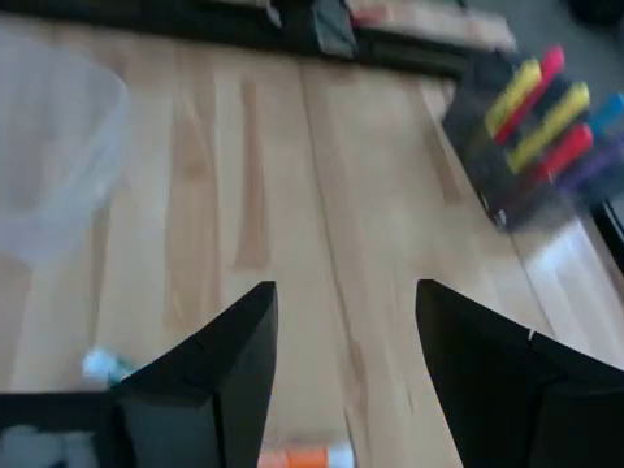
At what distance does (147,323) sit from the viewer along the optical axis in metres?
0.308

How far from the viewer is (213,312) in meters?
0.326

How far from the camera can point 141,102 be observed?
0.411 meters

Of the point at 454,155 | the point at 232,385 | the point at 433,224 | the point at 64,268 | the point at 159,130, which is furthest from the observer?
the point at 454,155

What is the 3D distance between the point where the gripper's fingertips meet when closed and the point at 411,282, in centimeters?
29.5

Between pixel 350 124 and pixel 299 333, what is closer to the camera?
pixel 299 333

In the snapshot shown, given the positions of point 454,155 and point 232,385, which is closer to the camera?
point 232,385

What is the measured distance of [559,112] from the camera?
431mm

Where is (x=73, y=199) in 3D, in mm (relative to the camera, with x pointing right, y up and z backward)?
(-192, 28, -341)

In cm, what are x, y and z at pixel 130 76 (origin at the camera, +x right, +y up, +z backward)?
(-18.3, 16.0, -42.6)

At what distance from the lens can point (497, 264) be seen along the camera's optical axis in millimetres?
432

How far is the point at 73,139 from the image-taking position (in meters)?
0.369

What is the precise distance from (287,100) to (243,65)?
68 millimetres

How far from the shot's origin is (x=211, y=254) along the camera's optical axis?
1.149ft

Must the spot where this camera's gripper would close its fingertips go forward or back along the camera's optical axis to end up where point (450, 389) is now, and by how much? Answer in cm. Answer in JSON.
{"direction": "back", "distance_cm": 2.2}

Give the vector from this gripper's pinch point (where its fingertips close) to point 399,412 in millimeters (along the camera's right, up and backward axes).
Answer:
(56, -120, -217)

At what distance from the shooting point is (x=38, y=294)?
0.977 ft

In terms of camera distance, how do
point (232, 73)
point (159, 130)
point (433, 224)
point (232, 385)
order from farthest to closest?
point (232, 73), point (433, 224), point (159, 130), point (232, 385)

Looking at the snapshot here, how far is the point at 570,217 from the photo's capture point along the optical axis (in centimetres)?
45.4

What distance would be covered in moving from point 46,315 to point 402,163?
361 millimetres

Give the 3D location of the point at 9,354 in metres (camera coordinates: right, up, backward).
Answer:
(-0.196, -0.078, -0.275)

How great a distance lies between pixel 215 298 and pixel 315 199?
0.454ft

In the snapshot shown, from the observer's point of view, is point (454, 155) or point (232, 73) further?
point (454, 155)

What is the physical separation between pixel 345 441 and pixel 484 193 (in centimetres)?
30.2

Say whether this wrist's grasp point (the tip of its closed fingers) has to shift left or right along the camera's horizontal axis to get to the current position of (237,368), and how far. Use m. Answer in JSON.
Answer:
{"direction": "left", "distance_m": 0.023}

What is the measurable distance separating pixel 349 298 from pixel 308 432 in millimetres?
112

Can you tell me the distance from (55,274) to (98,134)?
140 millimetres
